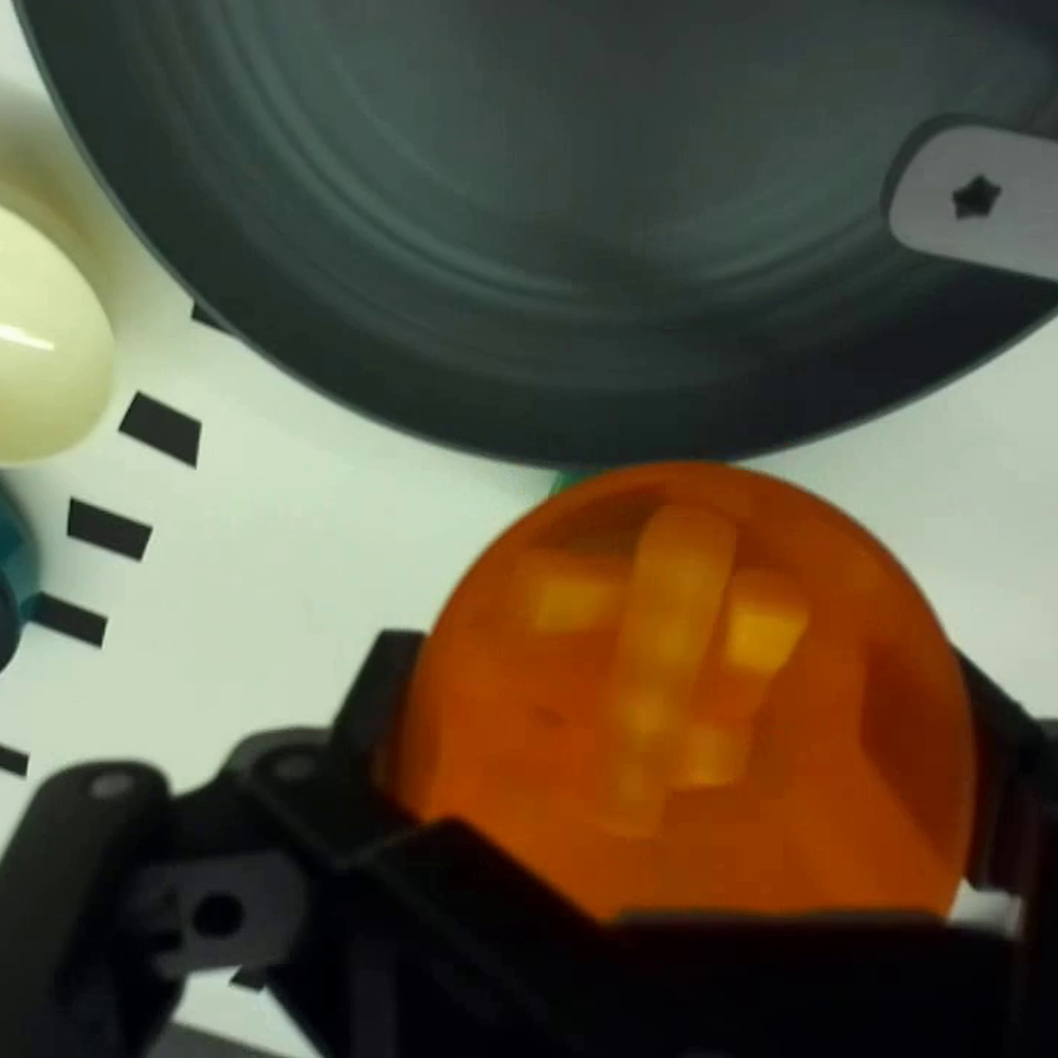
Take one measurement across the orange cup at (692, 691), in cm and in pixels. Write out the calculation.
Physical size ≈ 7.4 cm
Edge pixels: (407, 693), (968, 690)
Size in pixels = √((968 − 407)² + (693 − 690)²) = 561 px
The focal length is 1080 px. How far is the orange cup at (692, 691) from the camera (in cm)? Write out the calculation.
Distance = focal length × physical size / size in pixels = 1080 × 7.4 / 561 = 14.2 cm
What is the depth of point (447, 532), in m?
0.350
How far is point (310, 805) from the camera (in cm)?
11.1
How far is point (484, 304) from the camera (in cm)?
28.2
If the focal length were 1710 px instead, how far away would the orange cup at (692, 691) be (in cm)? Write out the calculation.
Distance = focal length × physical size / size in pixels = 1710 × 7.4 / 561 = 22.6 cm
